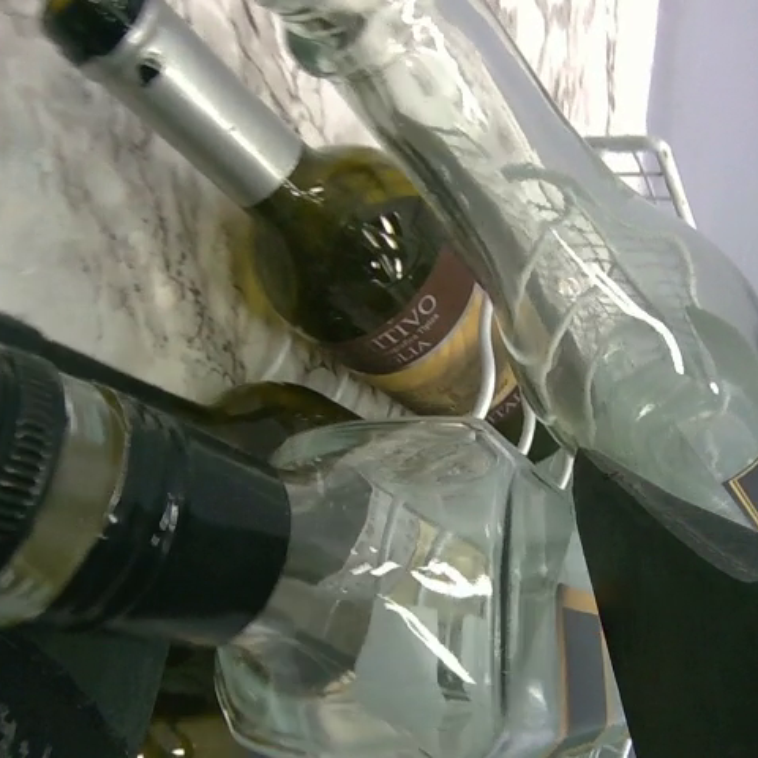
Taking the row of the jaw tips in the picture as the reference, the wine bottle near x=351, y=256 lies above it.
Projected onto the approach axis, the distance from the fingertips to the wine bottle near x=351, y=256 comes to 3 inches.
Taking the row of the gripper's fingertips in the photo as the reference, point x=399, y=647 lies below it.
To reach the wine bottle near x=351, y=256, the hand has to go left.
